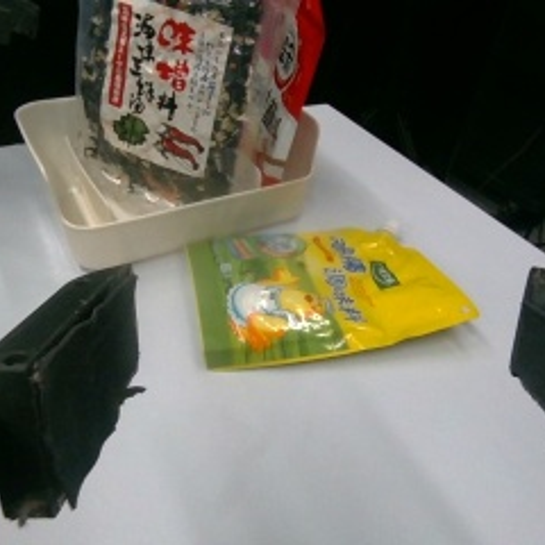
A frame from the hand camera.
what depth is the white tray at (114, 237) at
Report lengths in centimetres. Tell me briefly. From where the picture was taken, the white tray at (114, 237) is about 37.4 cm away.
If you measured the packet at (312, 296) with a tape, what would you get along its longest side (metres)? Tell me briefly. Measured end to end, the packet at (312, 296) is approximately 0.197 m.
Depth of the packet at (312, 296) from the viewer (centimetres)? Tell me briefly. In camera coordinates, the packet at (312, 296) has a depth of 36.6 cm.
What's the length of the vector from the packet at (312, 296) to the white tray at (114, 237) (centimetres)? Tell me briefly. distance from the packet at (312, 296) to the white tray at (114, 237) is roughly 15.6 cm
